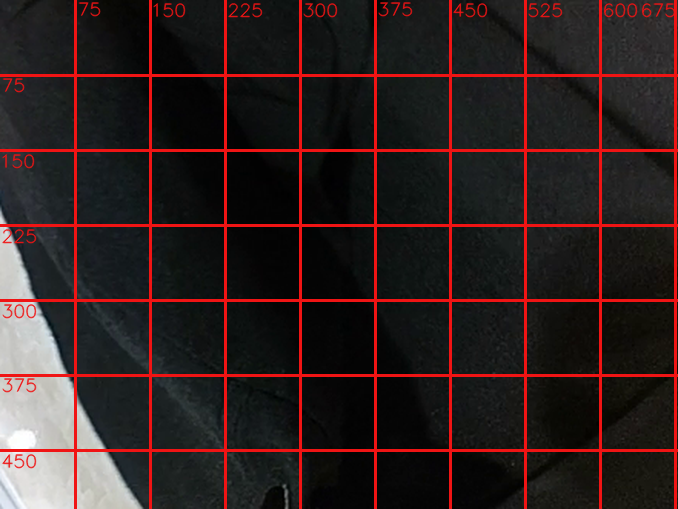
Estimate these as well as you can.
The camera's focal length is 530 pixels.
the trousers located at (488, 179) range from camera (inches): 4.9
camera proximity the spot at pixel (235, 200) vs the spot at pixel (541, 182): spot at pixel (541, 182)
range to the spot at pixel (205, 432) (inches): 6.8
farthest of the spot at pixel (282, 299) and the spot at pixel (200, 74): spot at pixel (200, 74)
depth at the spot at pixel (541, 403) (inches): 4.9
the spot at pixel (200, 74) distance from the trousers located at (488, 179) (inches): 3.8
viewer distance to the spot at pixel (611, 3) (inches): 3.7
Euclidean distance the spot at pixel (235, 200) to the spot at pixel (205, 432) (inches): 3.4
